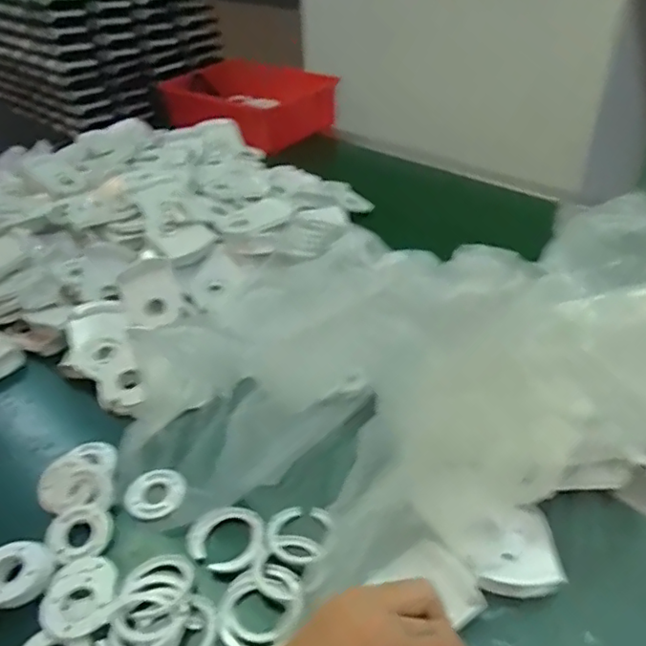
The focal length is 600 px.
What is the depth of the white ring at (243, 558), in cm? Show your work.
Edges: (186, 538), (263, 538)
True size ≈ 5.6 cm
Size in the image = 263 - 186 = 77 px
Depth = focal length × true size / size in the image = 600 × 5.6 / 77 = 43.6 cm
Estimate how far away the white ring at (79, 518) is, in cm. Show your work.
Edges: (45, 542), (113, 524)
True size ≈ 5.2 cm
Size in the image = √((113 - 45)² + (542 - 524)²) = 70 px
Depth = focal length × true size / size in the image = 600 × 5.2 / 70 = 44.6 cm
